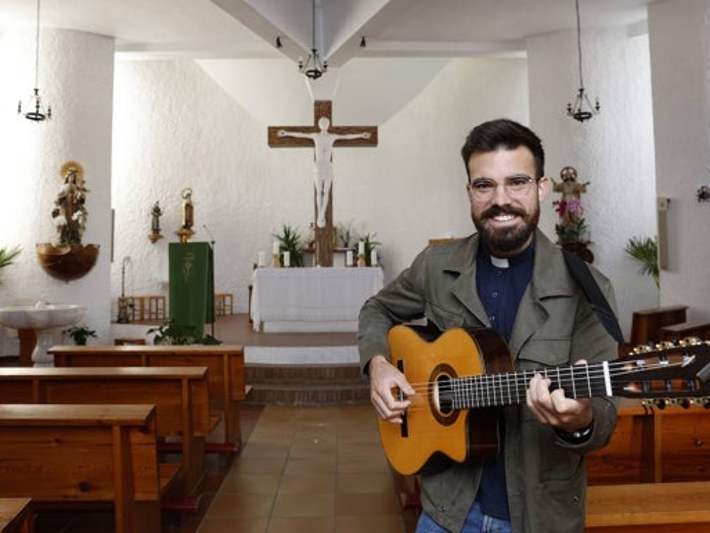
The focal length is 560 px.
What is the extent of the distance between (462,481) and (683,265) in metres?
6.76

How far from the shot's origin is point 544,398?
3.19 feet

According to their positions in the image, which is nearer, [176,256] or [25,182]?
[176,256]

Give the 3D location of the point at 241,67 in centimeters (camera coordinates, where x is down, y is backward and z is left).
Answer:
(-365, -1021, 208)

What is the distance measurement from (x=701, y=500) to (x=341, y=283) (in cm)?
611

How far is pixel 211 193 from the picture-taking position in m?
10.6

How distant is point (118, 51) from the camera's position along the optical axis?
8406mm

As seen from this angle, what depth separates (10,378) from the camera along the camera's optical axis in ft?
9.78

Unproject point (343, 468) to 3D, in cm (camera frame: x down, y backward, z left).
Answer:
(130, -360, 7)

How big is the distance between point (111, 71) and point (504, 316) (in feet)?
26.9

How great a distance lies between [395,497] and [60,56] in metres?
7.34

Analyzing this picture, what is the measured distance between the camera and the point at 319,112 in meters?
8.19

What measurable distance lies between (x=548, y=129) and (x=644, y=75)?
155cm

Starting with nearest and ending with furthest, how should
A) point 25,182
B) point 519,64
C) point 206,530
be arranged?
1. point 206,530
2. point 25,182
3. point 519,64

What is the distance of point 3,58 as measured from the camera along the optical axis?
24.4 ft

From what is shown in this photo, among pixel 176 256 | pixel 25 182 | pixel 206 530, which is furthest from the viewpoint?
pixel 25 182

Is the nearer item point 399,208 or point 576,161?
point 576,161

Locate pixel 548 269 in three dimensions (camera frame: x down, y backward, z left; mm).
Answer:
(6, -1192, -412)

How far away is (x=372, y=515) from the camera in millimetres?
2925

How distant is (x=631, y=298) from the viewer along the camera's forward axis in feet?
26.3

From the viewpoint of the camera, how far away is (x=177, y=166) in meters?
10.4

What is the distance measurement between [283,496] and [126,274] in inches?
308

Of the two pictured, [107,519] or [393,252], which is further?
[393,252]
